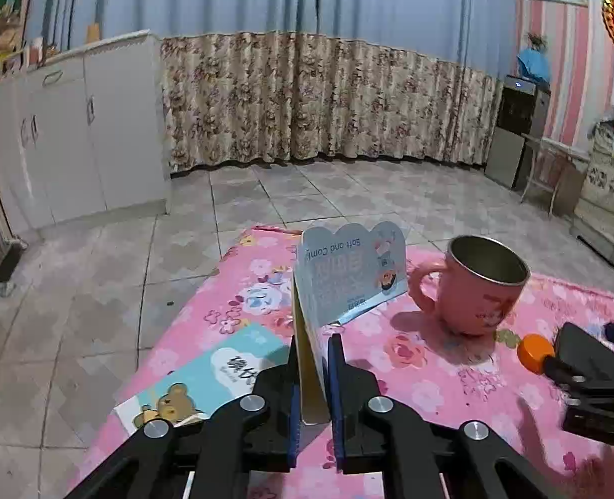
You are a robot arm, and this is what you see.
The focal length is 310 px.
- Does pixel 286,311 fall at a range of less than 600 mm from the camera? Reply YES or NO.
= YES
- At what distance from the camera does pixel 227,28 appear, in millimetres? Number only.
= 1541
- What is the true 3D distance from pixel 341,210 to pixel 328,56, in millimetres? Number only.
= 1161
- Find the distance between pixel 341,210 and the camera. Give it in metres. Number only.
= 1.572
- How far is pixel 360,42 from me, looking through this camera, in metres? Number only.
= 1.831
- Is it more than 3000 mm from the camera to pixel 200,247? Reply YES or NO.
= NO
